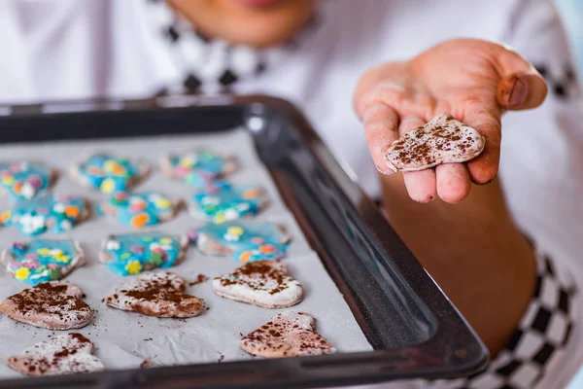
Q1. Tell me the actual length of the blue iced cookie located at (243, 240).
A1. I'd put the blue iced cookie located at (243, 240) at 0.065 m.

Q2. What's the 3D distance the cocoa-dusted cookie located at (435, 145) to the blue iced cookie located at (243, 240)?
A2. About 0.164 m, straight-line.

Q3. Now determine: the cocoa-dusted cookie located at (435, 145) or the blue iced cookie located at (243, 240), which is farther from the camera?
A3. The farther one is the blue iced cookie.

